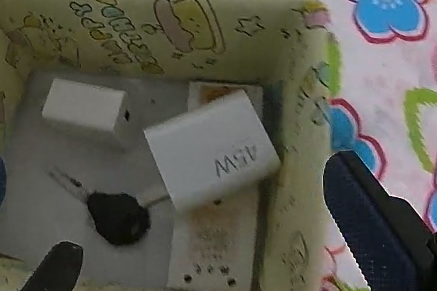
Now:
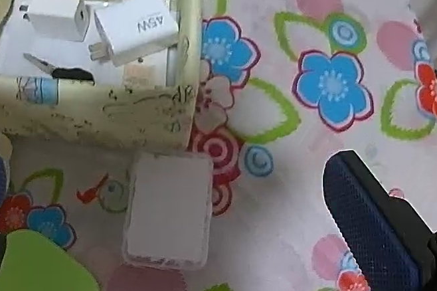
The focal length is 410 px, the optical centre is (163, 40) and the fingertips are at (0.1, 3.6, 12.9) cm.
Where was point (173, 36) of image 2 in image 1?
[270, 171]
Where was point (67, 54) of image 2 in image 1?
[108, 171]
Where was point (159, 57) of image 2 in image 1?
[246, 196]
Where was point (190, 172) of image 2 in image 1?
out of view
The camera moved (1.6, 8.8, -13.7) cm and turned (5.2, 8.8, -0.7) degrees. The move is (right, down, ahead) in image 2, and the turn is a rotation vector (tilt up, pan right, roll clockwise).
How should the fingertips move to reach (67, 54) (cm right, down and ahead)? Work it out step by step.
In image 1: (108, 171)
Lens distortion: small
With the camera's turn undone = (108, 171) rotated by (-5.2, -8.8, 0.7) degrees = (37, 218)
Parallax in y = 218 − 54 = 164 px
Pixels from centre = 218 − 40 = 178 px
Depth = (focal length × move down − pixels from centre × move ahead) / parallax = (410 × 8.8 − 178 × (-13.7)) / 164 = (3608 − (-2438.6)) / 164 = 6046.6 / 164 = 36.9 cm
Right of the camera ≈ -8.9 cm
Down from the camera ≈ 1.2 cm
Offset = (right, down, depth) − fingertips = (-8.9, 1.2, 36.9) − (0.1, 3.6, 12.9) = (-9.0, -2.4, 24.0) cm
Between the fingers? no
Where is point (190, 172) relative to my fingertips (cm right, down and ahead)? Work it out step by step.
In image 1: out of view, so can't triangulate
Estimated depth ≈ 28.2 cm
Right of the camera ≈ 1.9 cm
Down from the camera ≈ 9.4 cm
Offset = (right, down, depth) − fingertips = (1.9, 9.4, 28.2) − (0.1, 3.6, 12.9) = (1.8, 5.8, 15.3) cm
Between the fingers? no
